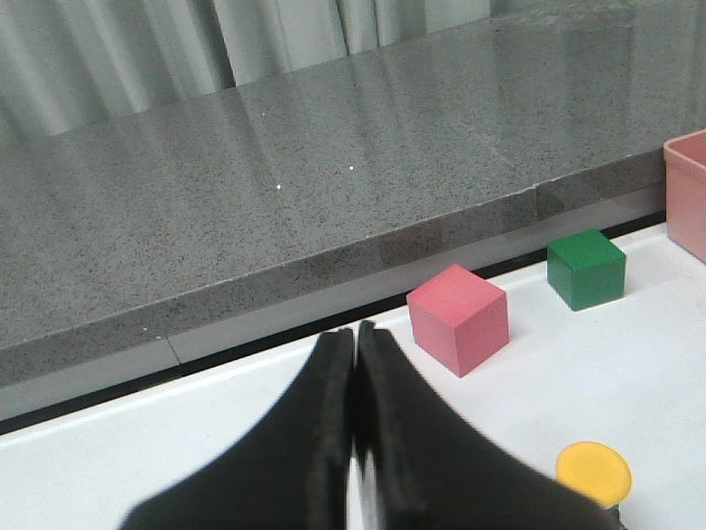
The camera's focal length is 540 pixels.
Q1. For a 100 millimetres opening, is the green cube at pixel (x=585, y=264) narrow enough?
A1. yes

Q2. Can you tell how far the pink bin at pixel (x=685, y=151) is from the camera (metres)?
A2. around 0.501 metres

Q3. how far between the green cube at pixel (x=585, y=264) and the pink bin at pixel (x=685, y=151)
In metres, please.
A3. around 0.150 metres

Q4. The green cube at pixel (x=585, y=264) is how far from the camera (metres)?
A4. around 0.467 metres

